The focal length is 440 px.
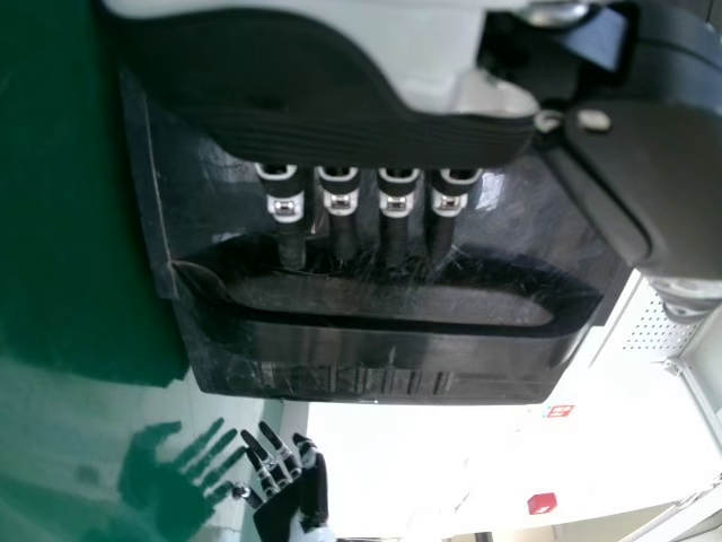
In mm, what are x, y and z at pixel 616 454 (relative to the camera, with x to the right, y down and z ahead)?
(657, 532, 1002)

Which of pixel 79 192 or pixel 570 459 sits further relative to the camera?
pixel 570 459

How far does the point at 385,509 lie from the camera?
1109 mm

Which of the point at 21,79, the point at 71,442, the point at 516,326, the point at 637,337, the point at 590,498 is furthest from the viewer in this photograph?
the point at 590,498

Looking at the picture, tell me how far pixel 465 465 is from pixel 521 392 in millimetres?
891

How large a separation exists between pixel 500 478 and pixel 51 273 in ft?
3.802

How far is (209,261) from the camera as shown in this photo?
7.34 inches

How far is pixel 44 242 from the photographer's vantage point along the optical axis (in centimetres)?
12.6

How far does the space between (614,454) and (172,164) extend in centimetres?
124.9

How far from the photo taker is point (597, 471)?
1.033 metres

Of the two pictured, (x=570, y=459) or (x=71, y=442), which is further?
(x=570, y=459)

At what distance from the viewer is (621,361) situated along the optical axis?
81.8 cm

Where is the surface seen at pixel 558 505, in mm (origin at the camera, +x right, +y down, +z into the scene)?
(548, 729, 1096)

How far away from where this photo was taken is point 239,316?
17.6cm

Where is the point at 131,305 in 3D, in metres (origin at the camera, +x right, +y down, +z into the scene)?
(-0.116, 0.024, 0.195)

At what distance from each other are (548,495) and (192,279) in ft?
4.042

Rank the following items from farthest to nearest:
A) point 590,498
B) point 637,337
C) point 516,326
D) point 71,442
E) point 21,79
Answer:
1. point 590,498
2. point 637,337
3. point 516,326
4. point 71,442
5. point 21,79

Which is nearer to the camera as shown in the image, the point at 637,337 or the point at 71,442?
the point at 71,442

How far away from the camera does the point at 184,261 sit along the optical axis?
186mm

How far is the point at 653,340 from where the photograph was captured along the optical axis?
77.6cm

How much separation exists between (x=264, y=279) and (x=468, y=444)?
0.942 m

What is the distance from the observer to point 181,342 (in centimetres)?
26.3

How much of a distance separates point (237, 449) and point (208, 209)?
0.330 metres
